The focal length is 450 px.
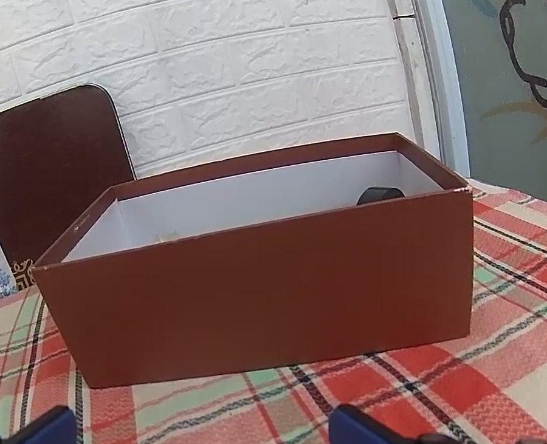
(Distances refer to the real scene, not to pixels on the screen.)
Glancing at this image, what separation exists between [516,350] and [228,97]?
49.3 centimetres

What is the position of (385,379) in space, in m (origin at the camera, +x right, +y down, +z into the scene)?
(0.065, 0.086, 0.239)

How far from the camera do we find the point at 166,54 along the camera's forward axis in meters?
0.568

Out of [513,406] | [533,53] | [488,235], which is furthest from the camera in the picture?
[533,53]

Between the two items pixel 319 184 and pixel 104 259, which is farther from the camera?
pixel 319 184

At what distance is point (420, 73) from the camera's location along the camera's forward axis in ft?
2.275

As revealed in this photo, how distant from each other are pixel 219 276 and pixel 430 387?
134mm

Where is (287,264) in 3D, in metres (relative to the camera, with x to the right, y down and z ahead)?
(0.008, 0.023, 0.251)

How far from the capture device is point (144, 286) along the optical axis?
257 mm

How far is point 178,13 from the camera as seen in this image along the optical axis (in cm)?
56.2

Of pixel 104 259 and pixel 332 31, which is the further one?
pixel 332 31

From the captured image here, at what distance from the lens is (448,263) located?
0.817ft

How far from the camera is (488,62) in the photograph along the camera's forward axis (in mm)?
724

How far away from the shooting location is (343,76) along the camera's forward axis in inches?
26.38

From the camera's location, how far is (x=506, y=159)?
2.554 ft

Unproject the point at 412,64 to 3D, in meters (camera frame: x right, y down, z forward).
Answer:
(0.230, -0.263, 0.687)

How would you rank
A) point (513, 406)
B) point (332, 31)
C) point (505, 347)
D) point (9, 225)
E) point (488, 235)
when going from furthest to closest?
1. point (332, 31)
2. point (9, 225)
3. point (488, 235)
4. point (505, 347)
5. point (513, 406)

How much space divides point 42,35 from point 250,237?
1.537 ft

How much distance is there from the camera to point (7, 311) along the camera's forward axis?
45.4 centimetres

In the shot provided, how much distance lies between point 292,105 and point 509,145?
438 millimetres

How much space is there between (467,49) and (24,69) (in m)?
0.689

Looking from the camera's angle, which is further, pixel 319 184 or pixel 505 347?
pixel 319 184

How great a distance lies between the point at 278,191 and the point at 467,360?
0.221m
